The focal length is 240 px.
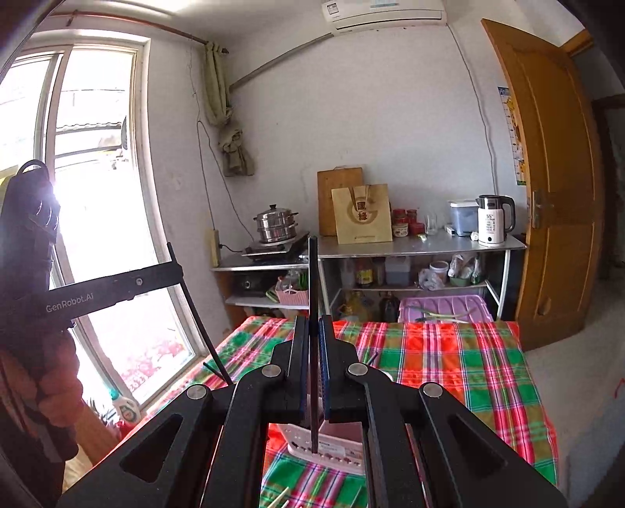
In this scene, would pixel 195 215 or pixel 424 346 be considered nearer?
pixel 424 346

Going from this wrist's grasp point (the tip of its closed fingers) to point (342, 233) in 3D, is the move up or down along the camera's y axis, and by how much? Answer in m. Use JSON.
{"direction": "up", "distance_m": 0.202}

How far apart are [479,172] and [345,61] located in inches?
45.78

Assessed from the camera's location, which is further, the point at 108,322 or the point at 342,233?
the point at 108,322

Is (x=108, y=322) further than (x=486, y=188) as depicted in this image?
Yes

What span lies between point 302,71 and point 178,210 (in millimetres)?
1298

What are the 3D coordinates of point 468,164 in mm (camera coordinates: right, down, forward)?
(998, -615, 1186)

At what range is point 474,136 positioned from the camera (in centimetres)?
110.0

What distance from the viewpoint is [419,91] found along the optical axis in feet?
3.715

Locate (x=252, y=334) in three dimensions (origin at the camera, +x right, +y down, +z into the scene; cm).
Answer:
(-16.7, 20.8, 66.1)

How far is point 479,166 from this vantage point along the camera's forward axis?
45.58 inches

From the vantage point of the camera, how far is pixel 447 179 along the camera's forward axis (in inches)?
50.19

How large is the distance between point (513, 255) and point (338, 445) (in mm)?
1235

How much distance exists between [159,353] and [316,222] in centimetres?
169.4

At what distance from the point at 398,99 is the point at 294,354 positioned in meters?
1.654

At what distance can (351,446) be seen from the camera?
21.9 centimetres

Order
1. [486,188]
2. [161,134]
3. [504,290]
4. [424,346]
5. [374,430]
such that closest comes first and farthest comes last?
[374,430] → [424,346] → [504,290] → [161,134] → [486,188]

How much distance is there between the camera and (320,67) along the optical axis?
1283mm

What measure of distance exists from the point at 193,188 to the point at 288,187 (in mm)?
668

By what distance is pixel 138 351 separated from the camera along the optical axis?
167.9cm

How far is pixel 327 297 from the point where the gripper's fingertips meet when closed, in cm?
125.3

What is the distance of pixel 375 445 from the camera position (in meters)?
0.047

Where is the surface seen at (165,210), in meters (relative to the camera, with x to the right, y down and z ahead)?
(-0.841, -0.297, 1.188)

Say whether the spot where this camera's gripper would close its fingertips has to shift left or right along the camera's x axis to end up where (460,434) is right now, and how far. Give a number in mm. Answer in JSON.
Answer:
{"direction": "right", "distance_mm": 44}

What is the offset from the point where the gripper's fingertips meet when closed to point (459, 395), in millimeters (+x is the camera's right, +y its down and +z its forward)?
(272, 207, 198)

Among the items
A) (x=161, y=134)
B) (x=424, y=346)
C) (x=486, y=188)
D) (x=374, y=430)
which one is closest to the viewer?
(x=374, y=430)

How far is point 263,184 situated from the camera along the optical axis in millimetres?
1720
